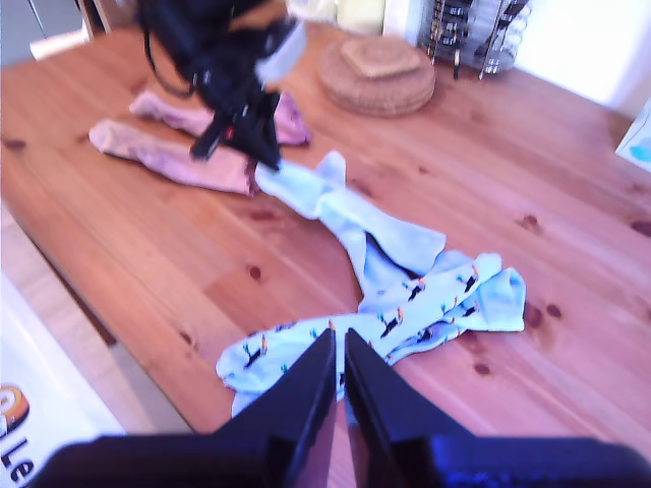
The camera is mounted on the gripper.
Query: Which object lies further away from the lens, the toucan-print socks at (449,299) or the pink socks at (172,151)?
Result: pink socks
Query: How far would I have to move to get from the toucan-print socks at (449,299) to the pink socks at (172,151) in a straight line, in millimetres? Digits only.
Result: 382
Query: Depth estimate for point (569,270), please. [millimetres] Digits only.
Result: 507
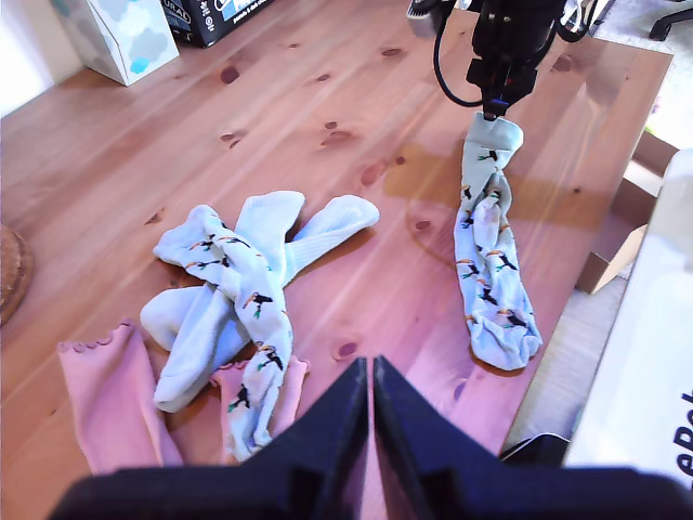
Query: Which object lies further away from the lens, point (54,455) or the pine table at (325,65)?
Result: pine table at (325,65)
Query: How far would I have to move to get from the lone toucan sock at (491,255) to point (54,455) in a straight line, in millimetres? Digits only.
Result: 393
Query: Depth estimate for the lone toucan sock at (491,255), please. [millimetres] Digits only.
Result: 443
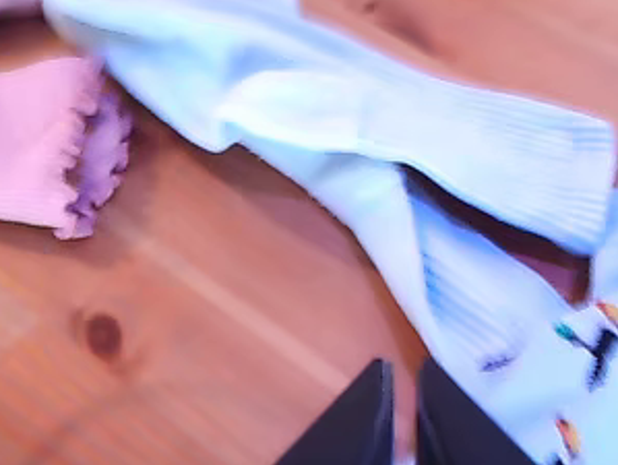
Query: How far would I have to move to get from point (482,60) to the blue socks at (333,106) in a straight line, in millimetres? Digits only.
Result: 101
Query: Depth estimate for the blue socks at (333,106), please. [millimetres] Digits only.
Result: 321
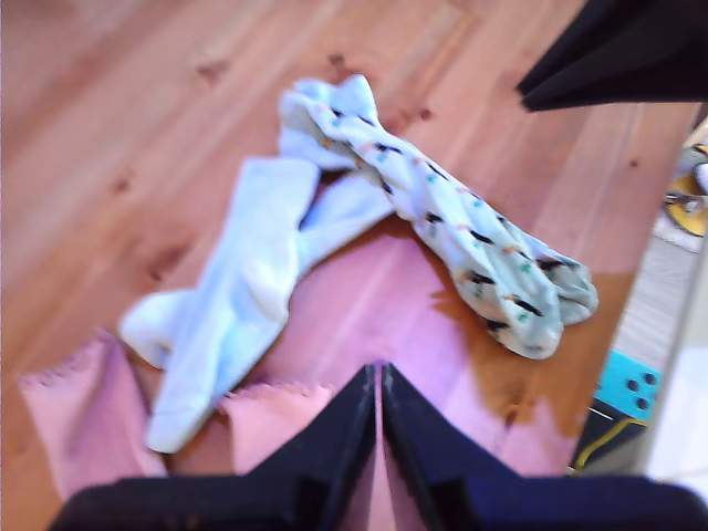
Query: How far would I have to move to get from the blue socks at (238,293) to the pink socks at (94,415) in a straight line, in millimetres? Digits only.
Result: 122
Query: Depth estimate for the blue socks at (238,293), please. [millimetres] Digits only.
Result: 342
